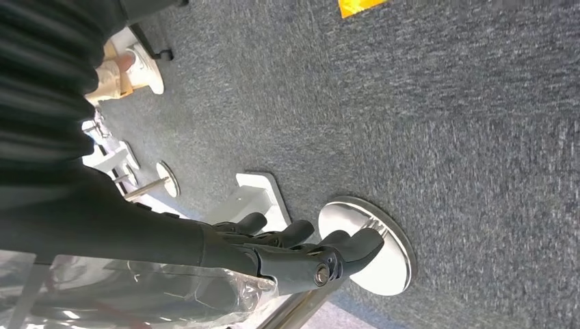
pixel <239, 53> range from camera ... 37.9 inches
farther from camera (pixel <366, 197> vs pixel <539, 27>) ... Pixel <366, 197>
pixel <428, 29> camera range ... 21.3 inches
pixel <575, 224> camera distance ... 20.5 inches
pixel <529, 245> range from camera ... 23.2 inches
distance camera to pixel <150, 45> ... 55.6 inches
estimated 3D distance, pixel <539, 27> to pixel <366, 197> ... 21.0 inches
